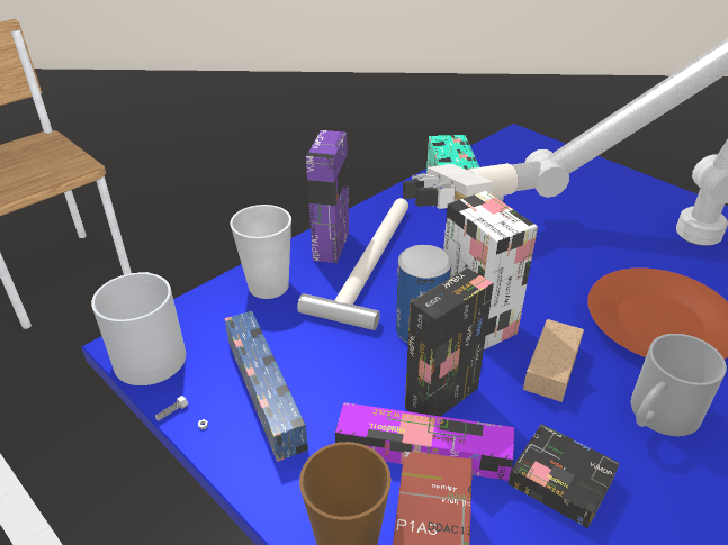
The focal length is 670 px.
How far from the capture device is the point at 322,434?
764mm

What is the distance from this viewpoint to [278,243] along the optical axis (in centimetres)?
89.4

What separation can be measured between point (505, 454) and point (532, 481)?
3.7 cm

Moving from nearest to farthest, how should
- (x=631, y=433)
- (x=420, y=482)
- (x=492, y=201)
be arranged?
(x=420, y=482) → (x=631, y=433) → (x=492, y=201)

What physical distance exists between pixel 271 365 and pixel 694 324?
1.873 feet

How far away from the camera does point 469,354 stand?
75.6 cm

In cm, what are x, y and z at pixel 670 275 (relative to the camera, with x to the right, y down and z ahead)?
(44.4, 0.5, 96.4)

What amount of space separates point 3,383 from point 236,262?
0.887m

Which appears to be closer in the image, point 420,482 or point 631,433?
point 420,482

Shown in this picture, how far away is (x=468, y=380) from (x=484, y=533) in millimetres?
181

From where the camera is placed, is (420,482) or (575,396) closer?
(420,482)

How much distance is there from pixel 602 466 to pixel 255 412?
391 mm

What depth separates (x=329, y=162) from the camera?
91.5 cm

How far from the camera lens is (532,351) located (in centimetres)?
86.8

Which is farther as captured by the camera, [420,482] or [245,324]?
[245,324]

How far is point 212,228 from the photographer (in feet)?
9.091

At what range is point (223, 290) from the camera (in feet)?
3.183

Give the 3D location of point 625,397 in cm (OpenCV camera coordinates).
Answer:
(31.7, 15.1, 80.4)

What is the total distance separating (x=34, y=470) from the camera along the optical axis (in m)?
1.843

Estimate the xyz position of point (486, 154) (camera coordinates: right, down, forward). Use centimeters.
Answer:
(23.7, -22.8, 129.3)

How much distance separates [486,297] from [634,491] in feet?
0.845

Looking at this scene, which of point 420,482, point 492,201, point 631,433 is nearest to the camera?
point 420,482

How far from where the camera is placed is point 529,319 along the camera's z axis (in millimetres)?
916
